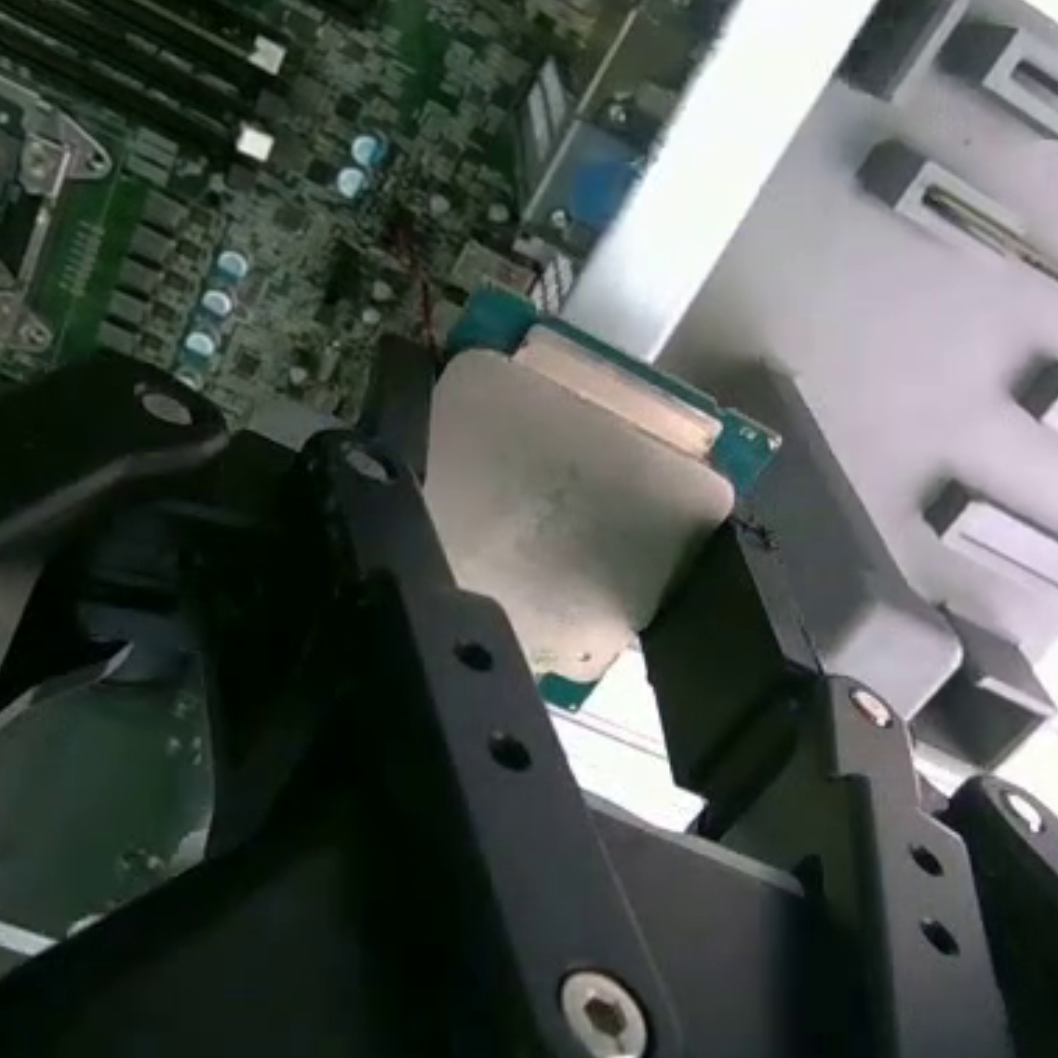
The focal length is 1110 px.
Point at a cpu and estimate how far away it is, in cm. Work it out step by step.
Pixel: (562, 515)
Opposite edges: (432, 395), (673, 577)
Apparent span = sqrt((673 - 432)^2 + (577 - 395)^2) = 302 px
Real span: about 4.1 cm
Depth = focal length * real span / apparent span = 1110 * 4.1 / 302 = 15.1 cm
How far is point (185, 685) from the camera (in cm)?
33.1
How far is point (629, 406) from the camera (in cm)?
13.8
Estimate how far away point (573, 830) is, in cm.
7.4
